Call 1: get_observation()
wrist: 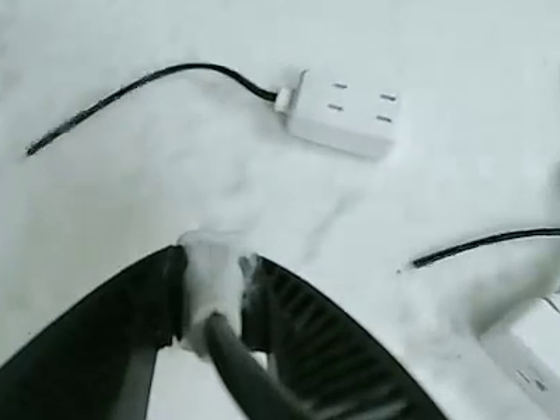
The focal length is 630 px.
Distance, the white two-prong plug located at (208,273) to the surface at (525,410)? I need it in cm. 18.0 cm
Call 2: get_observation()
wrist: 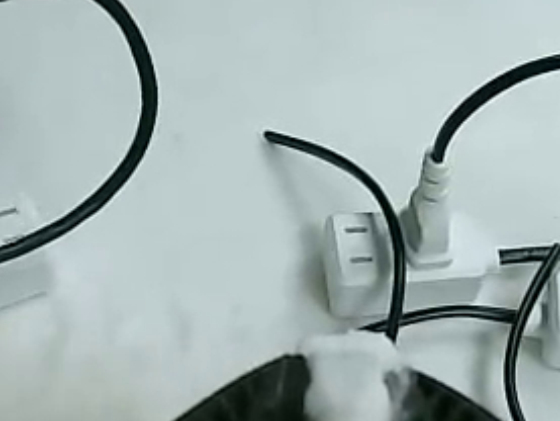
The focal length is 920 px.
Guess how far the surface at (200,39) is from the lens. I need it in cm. 37.7 cm
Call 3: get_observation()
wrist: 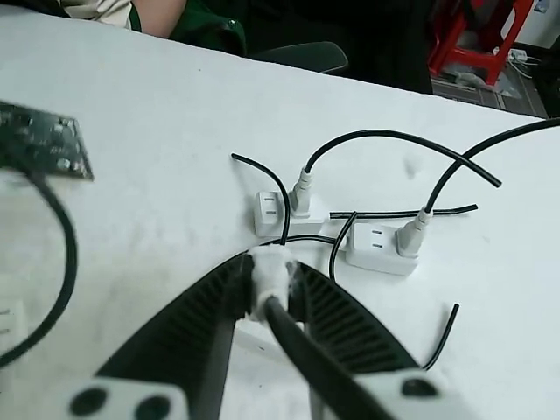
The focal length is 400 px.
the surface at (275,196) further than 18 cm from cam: yes
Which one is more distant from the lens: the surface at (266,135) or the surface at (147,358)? the surface at (266,135)
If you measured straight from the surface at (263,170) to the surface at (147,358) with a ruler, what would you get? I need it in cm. 23.0 cm
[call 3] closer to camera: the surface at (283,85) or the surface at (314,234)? the surface at (314,234)
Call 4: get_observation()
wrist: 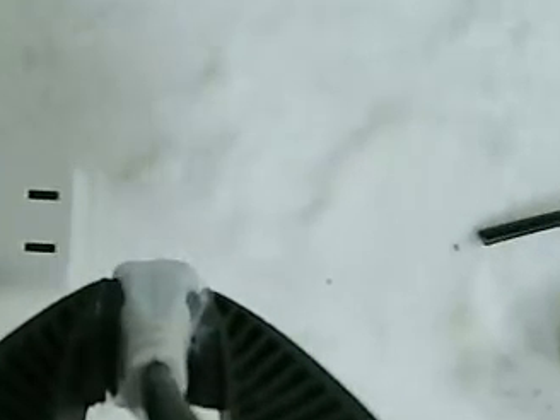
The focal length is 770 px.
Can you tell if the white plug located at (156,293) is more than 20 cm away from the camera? no
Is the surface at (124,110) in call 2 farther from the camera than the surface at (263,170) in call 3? yes
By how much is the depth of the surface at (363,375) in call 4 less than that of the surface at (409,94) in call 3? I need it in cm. 21.6 cm
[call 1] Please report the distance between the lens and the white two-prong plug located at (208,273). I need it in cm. 12.1 cm
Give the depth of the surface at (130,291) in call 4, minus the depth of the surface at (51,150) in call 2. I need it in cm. -21.9 cm
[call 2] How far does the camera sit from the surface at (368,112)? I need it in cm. 34.9 cm
